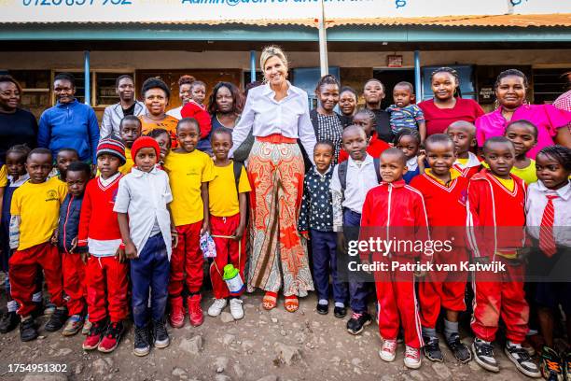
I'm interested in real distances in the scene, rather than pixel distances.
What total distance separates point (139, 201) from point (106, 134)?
1220mm

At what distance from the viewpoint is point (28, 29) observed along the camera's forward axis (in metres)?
5.54

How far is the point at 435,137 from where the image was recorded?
7.80 feet

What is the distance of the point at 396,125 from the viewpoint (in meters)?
3.05

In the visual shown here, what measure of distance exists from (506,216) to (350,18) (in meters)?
5.40

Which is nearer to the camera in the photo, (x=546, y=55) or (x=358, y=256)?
(x=358, y=256)

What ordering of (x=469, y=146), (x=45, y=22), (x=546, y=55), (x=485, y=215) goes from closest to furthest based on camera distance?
1. (x=485, y=215)
2. (x=469, y=146)
3. (x=45, y=22)
4. (x=546, y=55)

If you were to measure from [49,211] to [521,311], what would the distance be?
12.2 feet

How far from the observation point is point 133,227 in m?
2.30

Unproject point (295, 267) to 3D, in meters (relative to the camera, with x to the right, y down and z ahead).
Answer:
(0.09, 0.68, 2.82)

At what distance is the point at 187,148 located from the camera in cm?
265

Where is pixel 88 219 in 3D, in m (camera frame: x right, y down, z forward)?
(-1.50, 0.22, 2.42)

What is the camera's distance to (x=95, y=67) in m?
6.94

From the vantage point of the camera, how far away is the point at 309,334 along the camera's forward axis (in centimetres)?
254

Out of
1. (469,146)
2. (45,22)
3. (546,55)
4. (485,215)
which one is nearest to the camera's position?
(485,215)

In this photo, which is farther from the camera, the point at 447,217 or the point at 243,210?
the point at 243,210

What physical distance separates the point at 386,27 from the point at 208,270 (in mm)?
5131

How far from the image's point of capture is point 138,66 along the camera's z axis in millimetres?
6980

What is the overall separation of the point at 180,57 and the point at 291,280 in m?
6.01

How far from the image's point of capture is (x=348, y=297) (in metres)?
2.77

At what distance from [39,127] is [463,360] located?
14.0 ft

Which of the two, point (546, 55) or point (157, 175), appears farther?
point (546, 55)

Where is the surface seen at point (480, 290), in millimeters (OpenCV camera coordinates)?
(1403, 723, 2299)
